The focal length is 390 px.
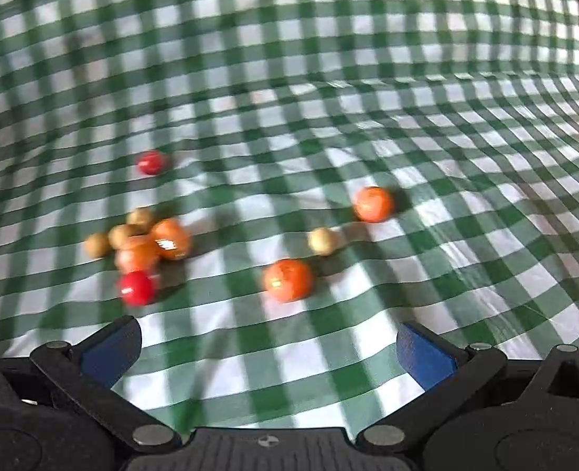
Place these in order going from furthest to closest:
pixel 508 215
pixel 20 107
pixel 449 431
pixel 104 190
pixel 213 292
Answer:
pixel 20 107
pixel 104 190
pixel 508 215
pixel 213 292
pixel 449 431

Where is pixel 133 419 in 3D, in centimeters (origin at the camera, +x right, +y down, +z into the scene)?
(-2.8, 3.3, 6.1)

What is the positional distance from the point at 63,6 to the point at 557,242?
712 millimetres

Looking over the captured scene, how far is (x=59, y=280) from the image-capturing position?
0.34 meters

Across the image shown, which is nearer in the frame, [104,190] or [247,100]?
[104,190]

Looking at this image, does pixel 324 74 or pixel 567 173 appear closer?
pixel 567 173

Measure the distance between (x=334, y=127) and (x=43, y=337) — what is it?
0.42m

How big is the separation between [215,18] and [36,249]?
405 millimetres

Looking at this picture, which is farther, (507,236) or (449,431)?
(507,236)

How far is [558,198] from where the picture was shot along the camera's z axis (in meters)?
0.41

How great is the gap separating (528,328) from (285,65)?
0.49m

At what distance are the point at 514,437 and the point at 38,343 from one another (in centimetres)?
35.3

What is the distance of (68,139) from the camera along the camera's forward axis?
0.51m

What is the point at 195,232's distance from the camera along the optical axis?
0.38 meters

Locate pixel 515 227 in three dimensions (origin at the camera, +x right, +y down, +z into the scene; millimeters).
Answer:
(240, -8, 367)

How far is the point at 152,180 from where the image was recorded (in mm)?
442

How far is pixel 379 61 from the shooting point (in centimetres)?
58.4

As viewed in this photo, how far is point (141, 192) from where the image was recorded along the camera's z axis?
16.72 inches

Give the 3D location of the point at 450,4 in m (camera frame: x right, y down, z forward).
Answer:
(0.284, -0.396, 0.554)

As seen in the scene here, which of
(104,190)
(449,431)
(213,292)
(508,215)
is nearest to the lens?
(449,431)

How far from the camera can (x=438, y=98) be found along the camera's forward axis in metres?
0.56

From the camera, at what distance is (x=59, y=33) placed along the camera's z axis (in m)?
0.46

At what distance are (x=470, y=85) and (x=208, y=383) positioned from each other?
58.5cm
